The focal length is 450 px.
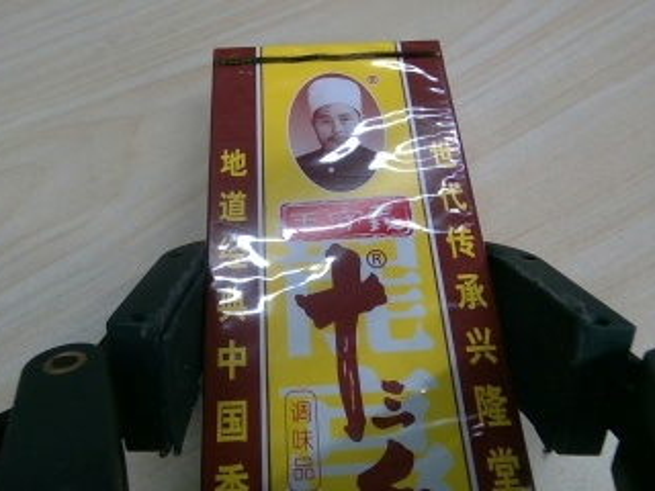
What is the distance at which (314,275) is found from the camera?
3.27 inches

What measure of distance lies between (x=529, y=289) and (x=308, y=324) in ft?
0.13

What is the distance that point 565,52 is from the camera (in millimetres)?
148

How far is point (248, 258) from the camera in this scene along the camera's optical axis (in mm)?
84

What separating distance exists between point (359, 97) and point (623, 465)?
80 mm

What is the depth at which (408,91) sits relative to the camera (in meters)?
0.10

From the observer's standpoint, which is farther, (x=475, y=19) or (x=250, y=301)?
(x=475, y=19)

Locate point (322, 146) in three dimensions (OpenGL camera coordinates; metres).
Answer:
(-0.001, 0.021, -0.092)

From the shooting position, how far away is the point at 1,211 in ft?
0.40

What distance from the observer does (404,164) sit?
0.09m

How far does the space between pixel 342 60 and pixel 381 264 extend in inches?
1.89

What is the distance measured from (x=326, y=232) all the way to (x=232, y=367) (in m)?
0.03

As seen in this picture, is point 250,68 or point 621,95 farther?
point 621,95

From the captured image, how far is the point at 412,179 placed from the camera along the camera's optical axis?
0.09 m

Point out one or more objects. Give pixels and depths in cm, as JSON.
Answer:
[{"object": "seasoning packet", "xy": [344, 277], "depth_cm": 8.3}]

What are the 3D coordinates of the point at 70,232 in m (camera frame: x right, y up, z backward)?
(-0.071, 0.004, -0.119)

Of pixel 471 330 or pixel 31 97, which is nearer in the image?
pixel 471 330

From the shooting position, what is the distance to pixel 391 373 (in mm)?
78
